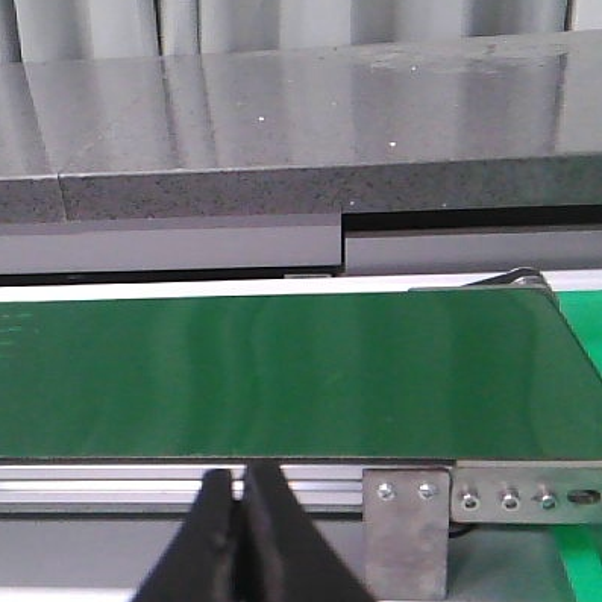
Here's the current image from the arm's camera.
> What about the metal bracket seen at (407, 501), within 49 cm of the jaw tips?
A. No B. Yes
B
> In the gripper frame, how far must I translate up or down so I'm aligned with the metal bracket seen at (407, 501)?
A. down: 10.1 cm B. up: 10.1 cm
A
